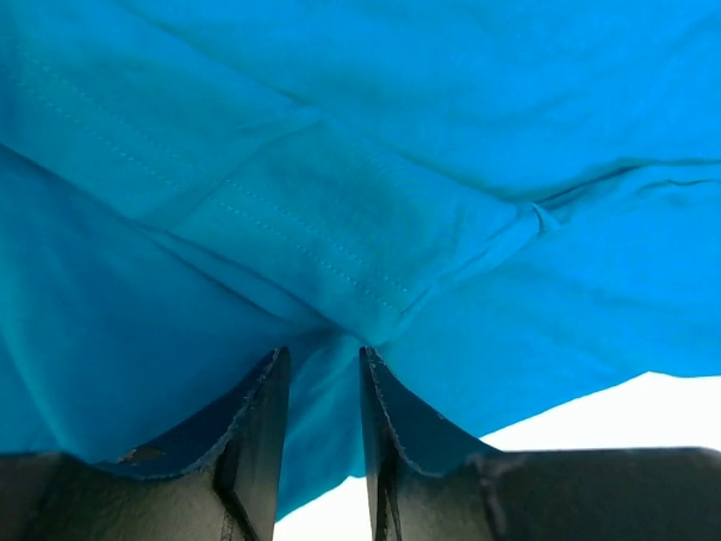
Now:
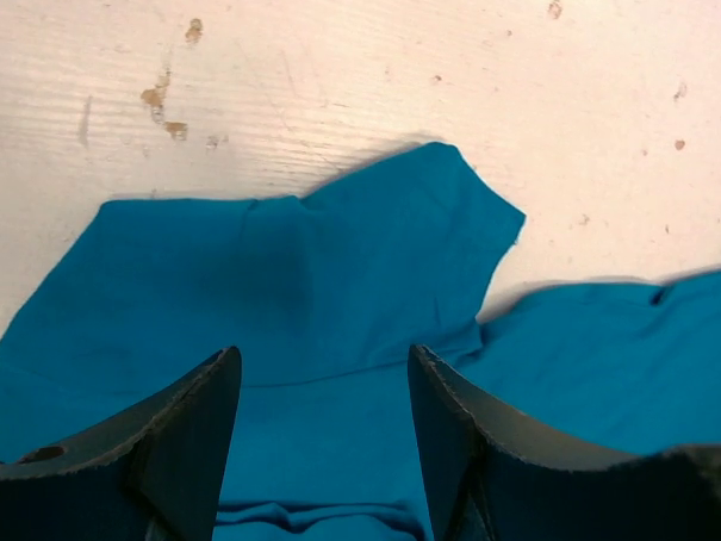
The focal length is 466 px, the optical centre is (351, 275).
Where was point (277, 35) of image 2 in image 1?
out of view
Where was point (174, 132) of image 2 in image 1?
out of view
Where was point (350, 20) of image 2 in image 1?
out of view
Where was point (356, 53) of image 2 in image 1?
out of view
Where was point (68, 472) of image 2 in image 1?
on the gripper
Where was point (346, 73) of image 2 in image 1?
out of view
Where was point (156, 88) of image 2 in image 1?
out of view
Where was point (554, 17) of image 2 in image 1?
out of view
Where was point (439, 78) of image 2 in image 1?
out of view
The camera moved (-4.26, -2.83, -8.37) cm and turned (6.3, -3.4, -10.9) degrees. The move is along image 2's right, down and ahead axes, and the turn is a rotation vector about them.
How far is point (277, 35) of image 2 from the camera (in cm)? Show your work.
Match in image 1: out of view, so can't triangulate
Estimated depth ≈ 18.7 cm
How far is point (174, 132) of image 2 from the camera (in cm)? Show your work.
Match in image 1: out of view, so can't triangulate
Estimated depth ≈ 18.5 cm
